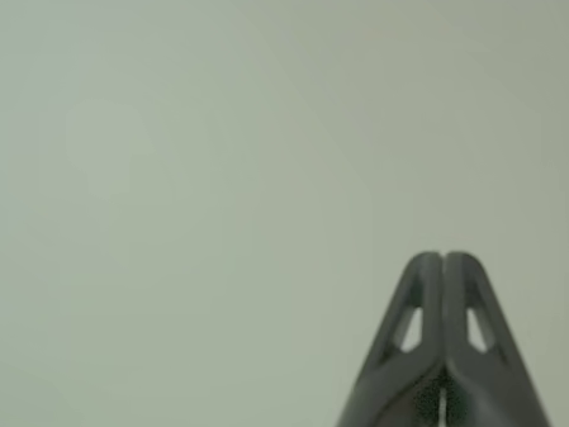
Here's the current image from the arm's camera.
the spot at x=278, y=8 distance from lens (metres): 0.63
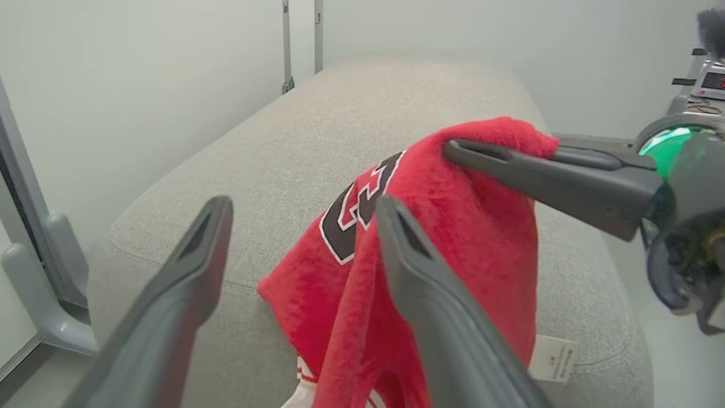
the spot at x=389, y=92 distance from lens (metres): 0.72
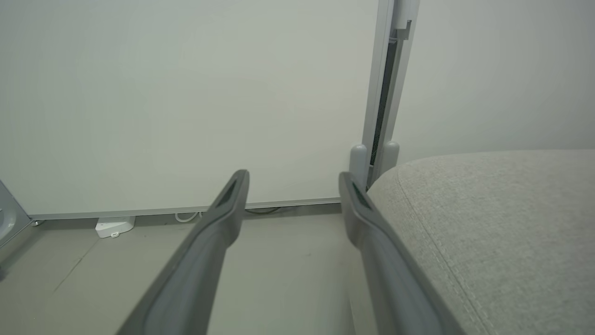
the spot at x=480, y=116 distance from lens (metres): 0.53
